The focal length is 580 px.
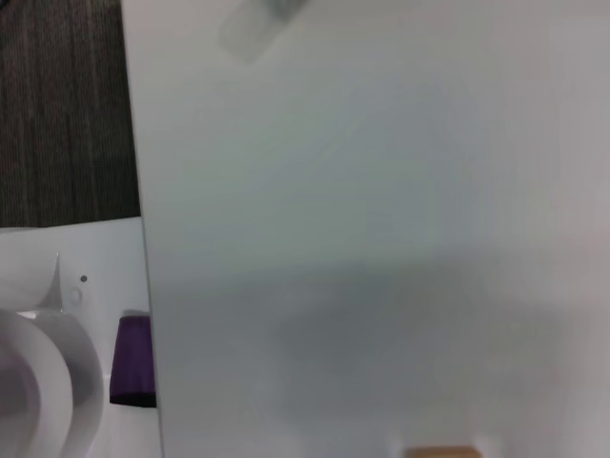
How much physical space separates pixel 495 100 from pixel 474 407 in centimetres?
10.4

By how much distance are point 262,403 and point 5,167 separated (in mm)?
1097

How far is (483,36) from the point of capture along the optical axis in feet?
0.677

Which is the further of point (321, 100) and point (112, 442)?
point (112, 442)

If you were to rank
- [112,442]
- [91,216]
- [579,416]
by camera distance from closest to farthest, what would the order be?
1. [579,416]
2. [112,442]
3. [91,216]

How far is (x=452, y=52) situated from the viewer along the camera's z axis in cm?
20.6

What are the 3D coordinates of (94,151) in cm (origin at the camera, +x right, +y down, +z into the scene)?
(-41.3, -15.1, 111.0)

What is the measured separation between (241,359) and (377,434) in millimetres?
51

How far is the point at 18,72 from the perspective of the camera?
113.7 cm

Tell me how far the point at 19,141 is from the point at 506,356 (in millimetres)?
1137

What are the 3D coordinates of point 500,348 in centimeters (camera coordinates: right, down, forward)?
(6.2, 3.9, 19.1)

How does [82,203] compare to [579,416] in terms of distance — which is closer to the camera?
[579,416]

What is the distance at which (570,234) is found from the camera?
19.6 centimetres

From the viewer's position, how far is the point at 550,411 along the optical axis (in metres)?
0.188

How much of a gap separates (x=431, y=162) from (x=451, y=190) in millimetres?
12

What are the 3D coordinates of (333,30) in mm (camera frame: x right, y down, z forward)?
(8, -72, 208)

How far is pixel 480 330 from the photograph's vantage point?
7.56 inches

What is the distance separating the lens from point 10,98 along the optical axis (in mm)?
1130

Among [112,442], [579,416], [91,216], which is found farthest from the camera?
[91,216]

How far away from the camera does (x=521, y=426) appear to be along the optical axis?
18.7cm

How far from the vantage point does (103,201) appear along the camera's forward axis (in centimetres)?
109.6

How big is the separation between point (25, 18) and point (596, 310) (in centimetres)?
124.6

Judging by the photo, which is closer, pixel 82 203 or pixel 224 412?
pixel 224 412
